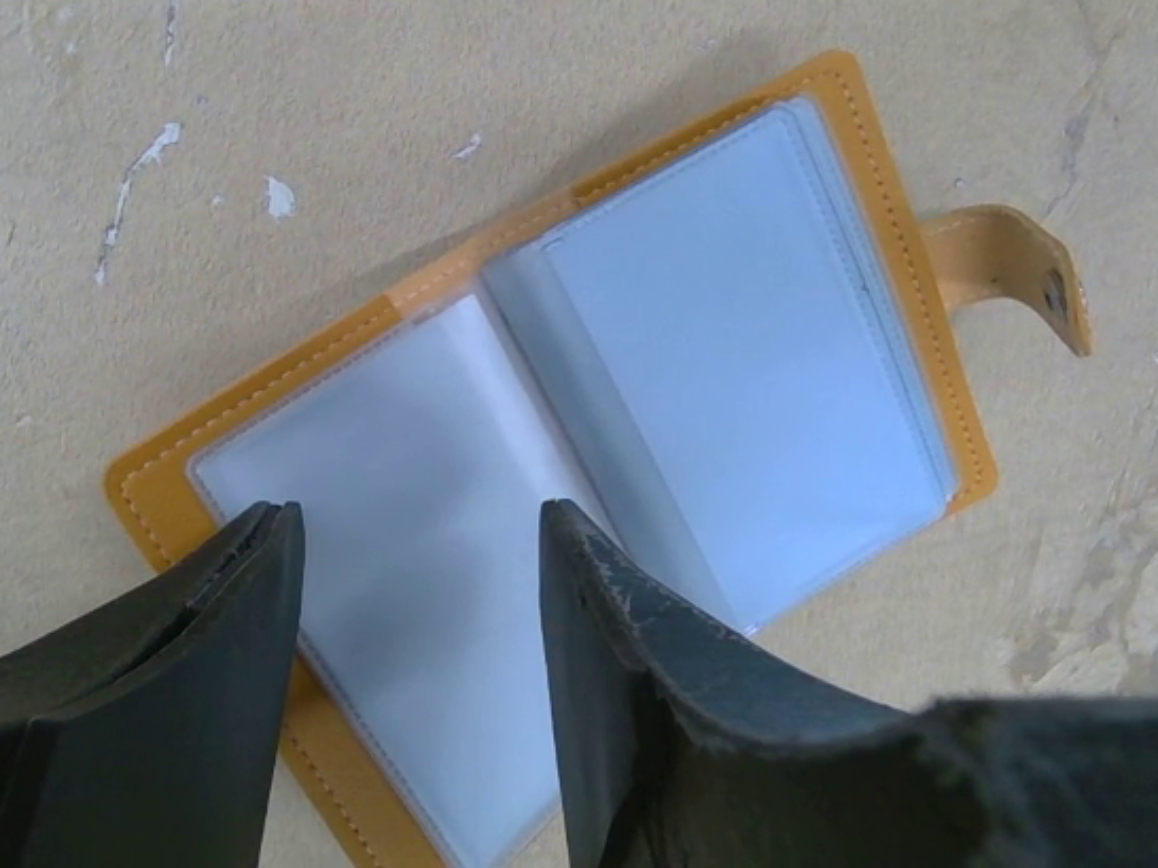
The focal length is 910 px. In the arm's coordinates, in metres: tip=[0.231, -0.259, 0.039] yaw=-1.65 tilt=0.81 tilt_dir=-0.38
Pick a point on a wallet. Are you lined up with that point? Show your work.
Wallet: at (667, 357)
Going straight down, the gripper lands at: (393, 500)
Offset right in the image ≈ 0.049 m
Offset up in the image ≈ 0.026 m
Image right, in the arm's axes = (cos(yaw), sin(yaw)) = (cos(-1.65), sin(-1.65)) = (-0.079, -0.997)
Image up, in the arm's axes = (-sin(yaw), cos(yaw)) = (0.997, -0.079)
Move = offset right × image right + offset up × image up = 0.049 × (-0.079, -0.997) + 0.026 × (0.997, -0.079) = (0.022, -0.051) m
Goal = tip + move = (0.231, -0.259) + (0.022, -0.051) = (0.253, -0.310) m
Distance to move = √(0.022² + (-0.051)²) = 0.056 m
Lined up (within 0.02 m)? 0.056 ≥ 0.02, so no
